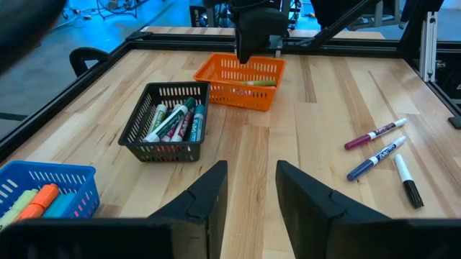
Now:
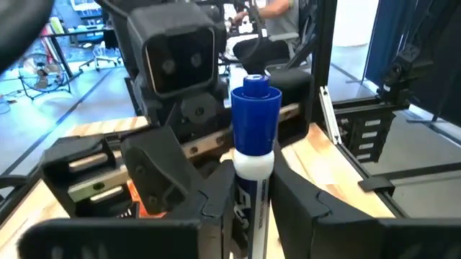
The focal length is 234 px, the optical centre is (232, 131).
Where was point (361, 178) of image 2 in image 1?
[452, 115]
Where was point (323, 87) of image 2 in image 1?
[431, 12]
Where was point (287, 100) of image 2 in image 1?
out of view
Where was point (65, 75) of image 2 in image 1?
[133, 0]
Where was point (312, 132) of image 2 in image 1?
[399, 66]
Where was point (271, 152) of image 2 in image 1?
moved
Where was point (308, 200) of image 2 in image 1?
on the gripper
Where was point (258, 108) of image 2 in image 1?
moved
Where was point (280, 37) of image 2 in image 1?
out of view
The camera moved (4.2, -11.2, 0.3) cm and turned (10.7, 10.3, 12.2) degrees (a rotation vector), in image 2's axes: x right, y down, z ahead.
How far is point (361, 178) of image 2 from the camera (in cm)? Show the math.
Same point in image 1: (452, 115)
Lens distortion: small
Corrected for the turn = (452, 115) rotated by (-10.7, -10.3, -12.2) degrees = (379, 122)
Parallax in y = 122 - 178 = -56 px
Pixels from centre = 122 - 131 = -9 px
Depth = (focal length * move down - pixels from centre * move ahead) / parallax = (234 * (-11.2) - (-9) * 0.3) / (-56) = (-2620.8 - (-2.7)) / (-56) = -2618.1 / (-56) = 46.8 cm
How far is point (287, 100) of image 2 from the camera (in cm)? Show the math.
Same point in image 1: out of view, so can't triangulate
Depth by eye ≈ 17.9 cm
